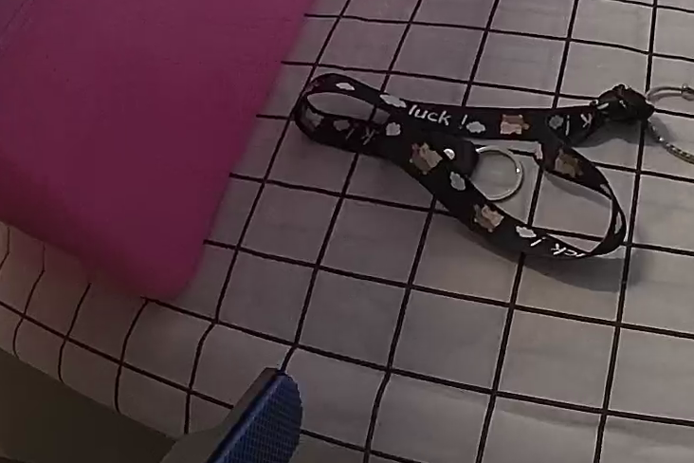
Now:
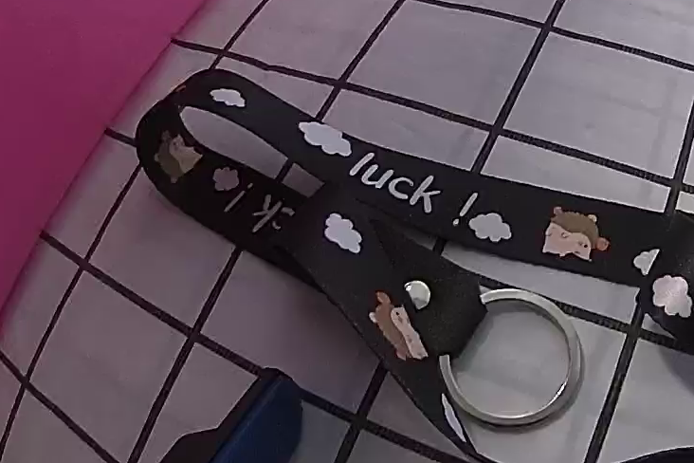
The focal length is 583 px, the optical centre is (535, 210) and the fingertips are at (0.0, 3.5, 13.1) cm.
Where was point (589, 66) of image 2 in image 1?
[509, 46]
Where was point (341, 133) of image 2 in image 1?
[398, 97]
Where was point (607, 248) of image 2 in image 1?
[528, 127]
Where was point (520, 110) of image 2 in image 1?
[479, 72]
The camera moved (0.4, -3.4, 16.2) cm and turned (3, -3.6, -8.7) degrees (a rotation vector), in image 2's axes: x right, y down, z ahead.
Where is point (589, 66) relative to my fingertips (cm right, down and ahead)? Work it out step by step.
Match in image 1: (509, 46)
Lens distortion: small
With the camera's turn undone = (509, 46) rotated by (-3, 3.6, 8.7) degrees = (568, 79)
Disparity in x = 568 − 589 = -21 px
Pixels from centre = 568 − 535 = 33 px
Depth = (focal length × move right − pixels from centre × move ahead) ÷ disparity = (583 × 0.4 − 33 × 16.2) ÷ (-21) = (233.2 − 534.6) ÷ (-21) = -301.4 ÷ (-21) = 14.4 cm
Right of the camera = (x − centre x) × depth ÷ focal length = (589 − 535) × 14.4 ÷ 583 = 1.3 cm
Down from the camera = (y − centre y) × depth ÷ focal length = (66 − 210) × 14.4 ÷ 583 = -3.6 cm
From the fingertips = (right, down, depth) − fingertips = (1.3, -3.6, 14.4) − (0.0, 3.5, 13.1) = (1.3, -7.1, 1.3) cm
Between the fingers? no
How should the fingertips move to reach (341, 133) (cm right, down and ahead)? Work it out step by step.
Match in image 1: (398, 97)
Lens distortion: small
With the camera's turn undone = (398, 97) rotated by (-3, 3.6, 8.7) degrees = (453, 113)
Disparity in x = 453 − 341 = 112 px
Pixels from centre = 453 − 535 = -82 px
Depth = (focal length × move right − pixels from centre × move ahead) ÷ disparity = (583 × 0.4 − (-82) × 16.2) ÷ 112 = (233.2 − (-1328.4)) ÷ 112 = 1561.6 ÷ 112 = 13.9 cm
Right of the camera ≈ -4.8 cm
Down from the camera ≈ -1.9 cm
From the fingertips = (right, down, depth) − fingertips = (-4.8, -1.9, 13.9) − (0.0, 3.5, 13.1) = (-4.8, -5.4, 0.8) cm
Between the fingers? no
